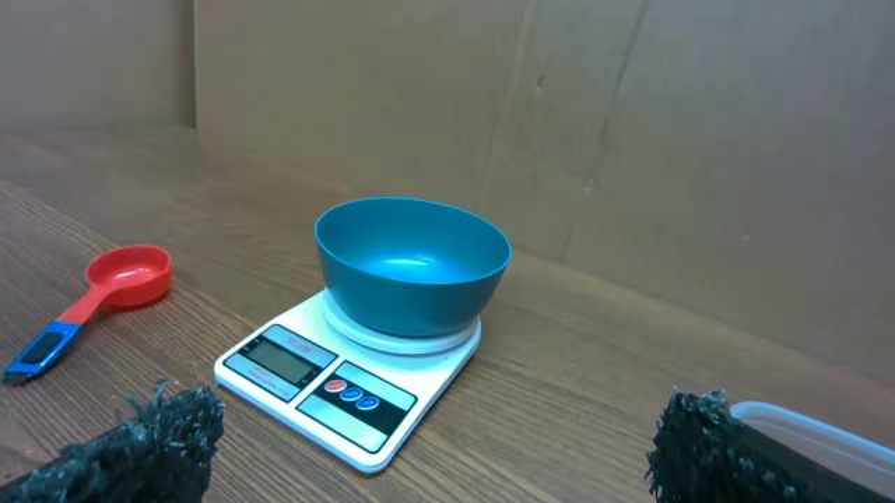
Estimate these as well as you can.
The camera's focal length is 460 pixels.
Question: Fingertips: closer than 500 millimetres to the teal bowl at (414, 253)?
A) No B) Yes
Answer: B

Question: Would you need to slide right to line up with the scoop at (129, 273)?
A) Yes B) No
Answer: B

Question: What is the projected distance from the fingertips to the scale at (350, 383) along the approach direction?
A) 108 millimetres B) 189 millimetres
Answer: B

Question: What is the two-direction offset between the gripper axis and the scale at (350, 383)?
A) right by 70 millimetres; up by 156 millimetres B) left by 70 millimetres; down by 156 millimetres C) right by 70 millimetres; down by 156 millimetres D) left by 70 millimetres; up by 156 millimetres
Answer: B

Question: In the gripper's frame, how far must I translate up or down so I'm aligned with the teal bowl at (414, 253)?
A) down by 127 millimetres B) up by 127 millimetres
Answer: A

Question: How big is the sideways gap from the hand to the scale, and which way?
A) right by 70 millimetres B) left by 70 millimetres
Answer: B

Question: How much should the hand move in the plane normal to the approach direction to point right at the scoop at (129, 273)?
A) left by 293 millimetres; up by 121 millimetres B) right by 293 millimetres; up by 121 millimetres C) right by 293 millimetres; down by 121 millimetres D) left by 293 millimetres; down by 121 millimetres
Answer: D

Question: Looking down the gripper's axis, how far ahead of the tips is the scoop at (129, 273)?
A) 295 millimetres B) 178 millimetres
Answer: A

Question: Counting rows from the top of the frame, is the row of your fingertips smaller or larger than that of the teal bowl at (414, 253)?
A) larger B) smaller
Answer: A

